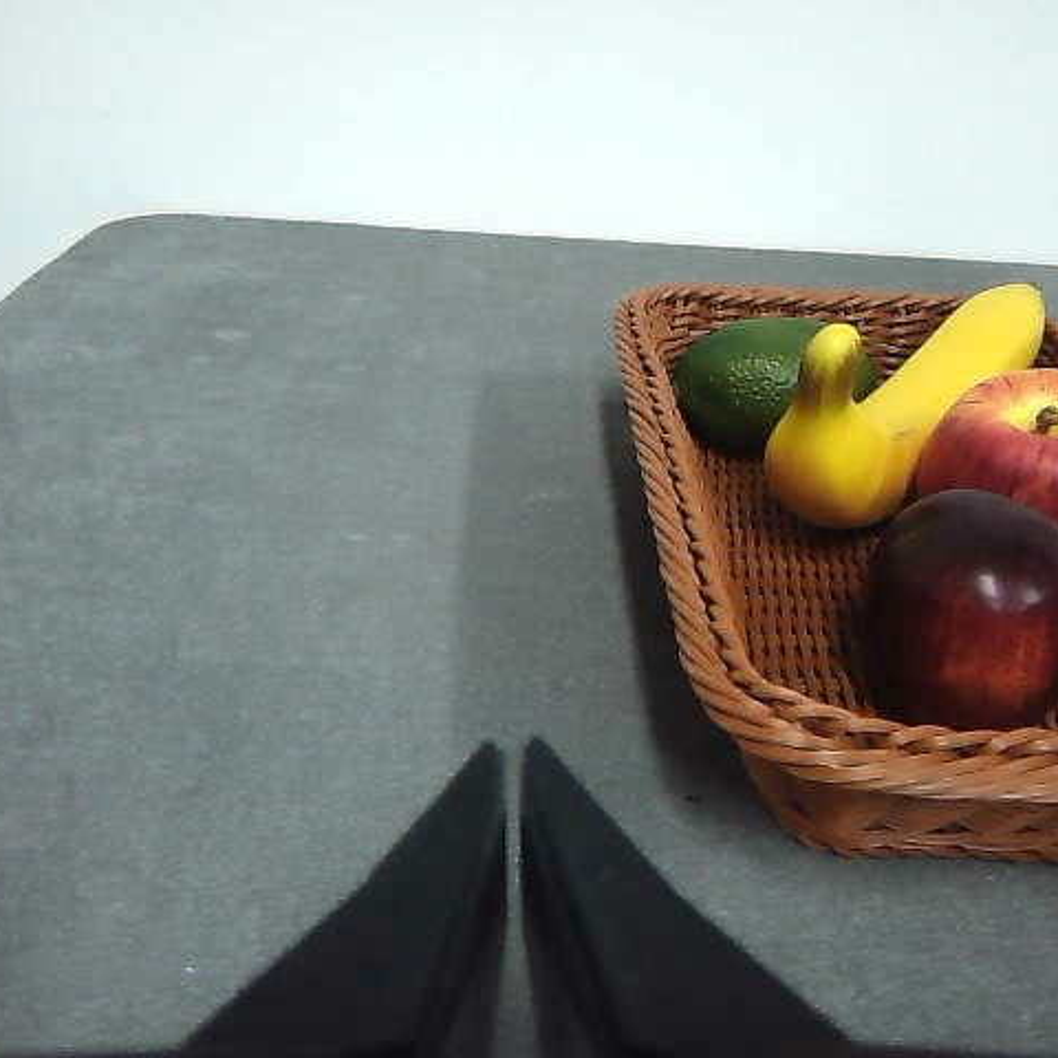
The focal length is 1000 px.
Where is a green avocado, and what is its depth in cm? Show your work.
Pixel: (746, 375)
Endpoints: (703, 441), (764, 319)
Size in pixels = √((764 - 703)² + (441 - 319)²) = 136 px
Physical size ≈ 5.6 cm
Distance = focal length · physical size / size in pixels = 1000 · 5.6 / 136 = 41.2 cm
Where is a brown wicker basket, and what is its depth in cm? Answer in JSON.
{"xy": [829, 761], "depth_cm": 21.4}
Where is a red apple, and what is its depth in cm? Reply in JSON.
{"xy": [1048, 452], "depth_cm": 30.8}
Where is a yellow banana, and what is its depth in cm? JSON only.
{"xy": [895, 406], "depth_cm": 35.9}
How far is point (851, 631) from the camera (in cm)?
33.1
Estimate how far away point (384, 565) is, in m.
0.360
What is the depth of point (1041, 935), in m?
0.244
